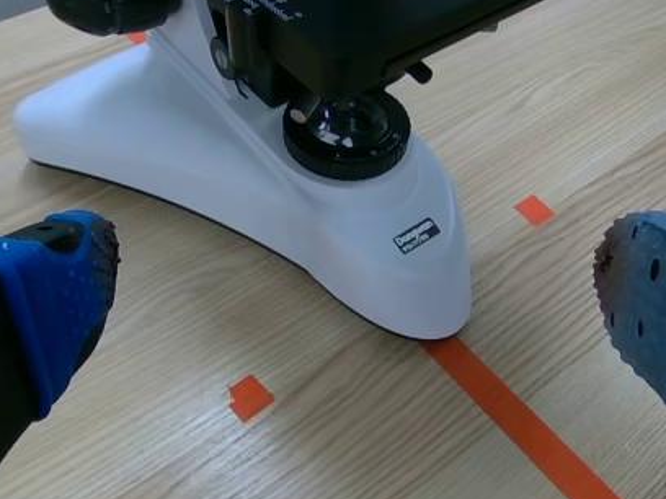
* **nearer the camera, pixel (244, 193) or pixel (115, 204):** pixel (244, 193)
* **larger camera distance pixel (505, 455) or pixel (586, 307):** pixel (586, 307)
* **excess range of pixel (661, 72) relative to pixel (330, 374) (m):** 0.179
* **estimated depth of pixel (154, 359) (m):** 0.333
